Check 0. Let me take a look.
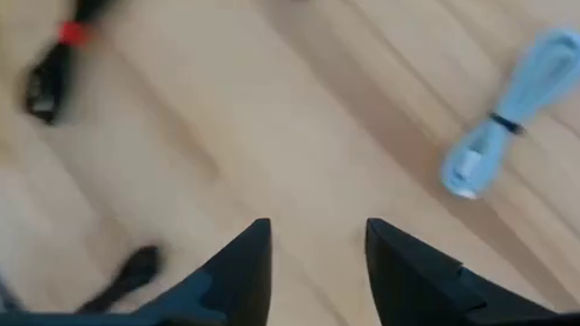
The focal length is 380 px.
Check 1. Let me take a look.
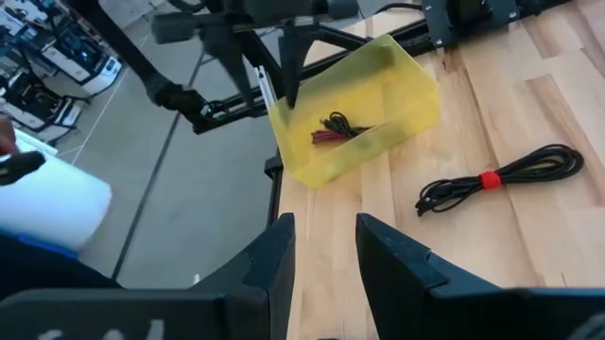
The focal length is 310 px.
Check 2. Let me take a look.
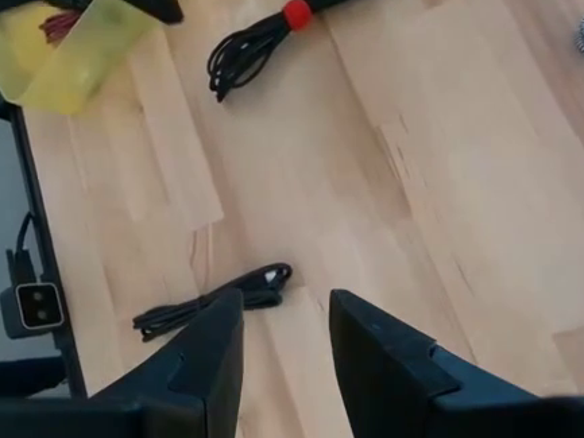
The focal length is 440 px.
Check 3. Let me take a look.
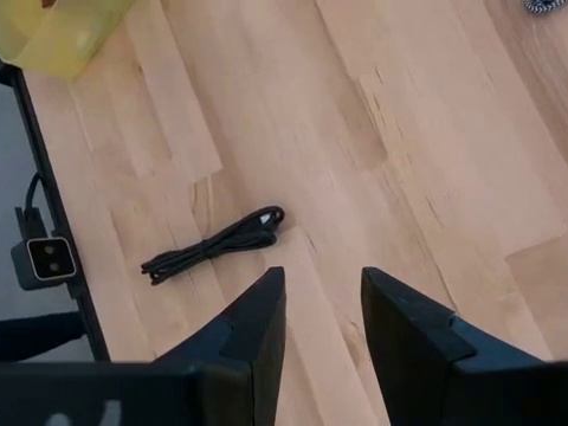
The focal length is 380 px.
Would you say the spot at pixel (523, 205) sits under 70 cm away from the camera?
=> Yes.
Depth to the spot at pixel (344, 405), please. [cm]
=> 31.5 cm.
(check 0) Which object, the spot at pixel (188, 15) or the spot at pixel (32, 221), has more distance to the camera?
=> The spot at pixel (32, 221).
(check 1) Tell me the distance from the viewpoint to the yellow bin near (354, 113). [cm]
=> 56.1 cm.
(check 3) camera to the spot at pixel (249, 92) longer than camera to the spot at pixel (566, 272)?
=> Yes.
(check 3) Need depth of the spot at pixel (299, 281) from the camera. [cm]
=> 33.3 cm.
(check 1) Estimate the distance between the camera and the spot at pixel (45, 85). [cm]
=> 412.1 cm.
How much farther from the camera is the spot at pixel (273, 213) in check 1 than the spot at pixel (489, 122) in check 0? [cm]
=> 29.4 cm.
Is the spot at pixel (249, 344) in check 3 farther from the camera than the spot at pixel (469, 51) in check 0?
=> No.
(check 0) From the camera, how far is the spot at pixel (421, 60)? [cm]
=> 25.5 cm.
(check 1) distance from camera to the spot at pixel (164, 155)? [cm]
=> 255.2 cm.
